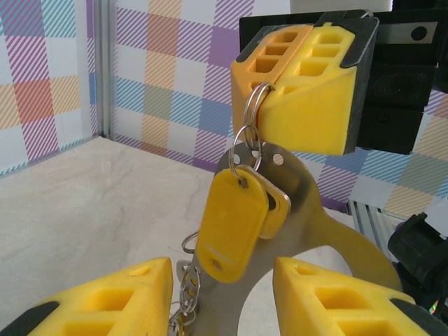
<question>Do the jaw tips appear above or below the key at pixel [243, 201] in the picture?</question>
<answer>below</answer>
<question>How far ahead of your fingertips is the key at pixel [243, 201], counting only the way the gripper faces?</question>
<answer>1.4 centimetres</answer>
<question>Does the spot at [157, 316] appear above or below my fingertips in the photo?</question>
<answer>below</answer>
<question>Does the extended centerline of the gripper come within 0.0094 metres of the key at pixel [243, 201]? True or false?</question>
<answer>false</answer>
